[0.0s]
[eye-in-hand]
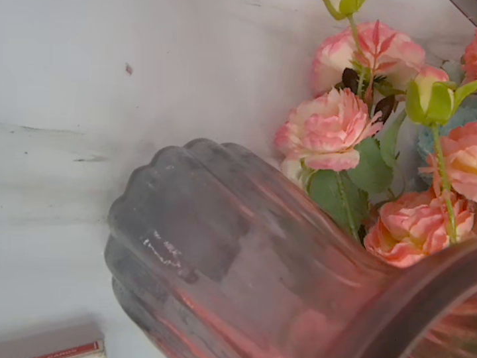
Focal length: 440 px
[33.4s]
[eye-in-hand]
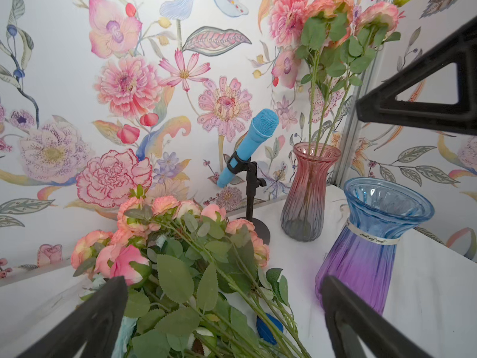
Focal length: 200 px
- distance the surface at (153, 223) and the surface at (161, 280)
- About 13.8cm
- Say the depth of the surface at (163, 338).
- About 24.8cm
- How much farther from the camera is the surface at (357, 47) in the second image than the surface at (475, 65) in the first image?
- 16.7cm
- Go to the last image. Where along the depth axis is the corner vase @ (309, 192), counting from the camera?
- About 47.0cm
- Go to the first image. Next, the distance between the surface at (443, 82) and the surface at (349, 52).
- About 6.9cm
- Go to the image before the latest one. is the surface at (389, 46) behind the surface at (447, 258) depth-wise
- Yes
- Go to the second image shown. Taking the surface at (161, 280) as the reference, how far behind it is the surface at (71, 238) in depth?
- About 16.4cm
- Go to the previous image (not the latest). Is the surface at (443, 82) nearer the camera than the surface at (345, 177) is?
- Yes
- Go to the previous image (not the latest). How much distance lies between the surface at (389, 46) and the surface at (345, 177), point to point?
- About 8.0cm
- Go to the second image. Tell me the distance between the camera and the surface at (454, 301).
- About 41.3cm
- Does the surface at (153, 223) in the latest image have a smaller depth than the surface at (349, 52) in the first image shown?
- No
